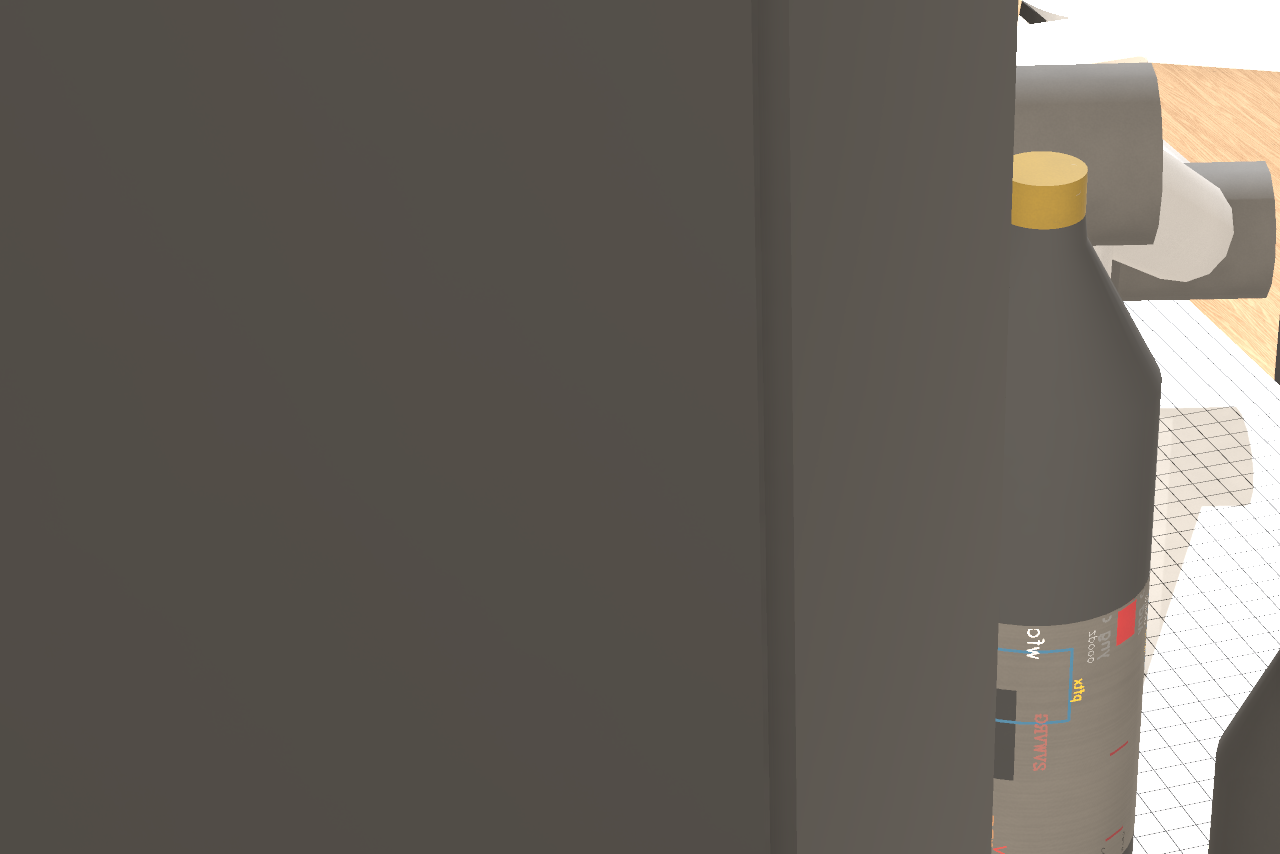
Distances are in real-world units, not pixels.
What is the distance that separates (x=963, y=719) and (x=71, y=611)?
27.7cm

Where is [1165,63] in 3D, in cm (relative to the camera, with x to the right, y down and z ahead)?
(81.8, -56.6, 431.8)

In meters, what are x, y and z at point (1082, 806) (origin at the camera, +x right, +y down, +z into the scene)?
(0.163, 0.140, 1.020)

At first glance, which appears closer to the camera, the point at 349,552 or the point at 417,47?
the point at 417,47

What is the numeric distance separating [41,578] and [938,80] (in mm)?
304

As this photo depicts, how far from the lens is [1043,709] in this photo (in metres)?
0.99

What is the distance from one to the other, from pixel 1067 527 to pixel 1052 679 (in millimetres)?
63

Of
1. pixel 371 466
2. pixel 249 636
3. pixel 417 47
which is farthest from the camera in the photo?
pixel 249 636

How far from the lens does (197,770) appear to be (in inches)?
32.78

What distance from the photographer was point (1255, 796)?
829 mm

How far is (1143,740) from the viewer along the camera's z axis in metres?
1.18

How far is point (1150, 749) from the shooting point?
1176mm

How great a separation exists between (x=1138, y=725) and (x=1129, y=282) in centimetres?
41.9

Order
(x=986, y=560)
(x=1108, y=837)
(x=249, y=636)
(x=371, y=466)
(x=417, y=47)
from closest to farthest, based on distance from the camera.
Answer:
(x=417, y=47) < (x=371, y=466) < (x=249, y=636) < (x=986, y=560) < (x=1108, y=837)

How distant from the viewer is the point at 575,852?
2.553 ft

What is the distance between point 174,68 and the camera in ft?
2.35

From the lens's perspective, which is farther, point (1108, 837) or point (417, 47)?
point (1108, 837)

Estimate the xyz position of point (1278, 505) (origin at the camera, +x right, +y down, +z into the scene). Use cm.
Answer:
(31.1, 3.8, 135.1)

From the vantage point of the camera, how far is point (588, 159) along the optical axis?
0.67 meters

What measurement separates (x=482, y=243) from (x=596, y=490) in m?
0.07

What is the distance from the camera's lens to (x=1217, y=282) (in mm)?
1403

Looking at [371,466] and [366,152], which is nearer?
[366,152]

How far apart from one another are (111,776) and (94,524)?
0.09 meters
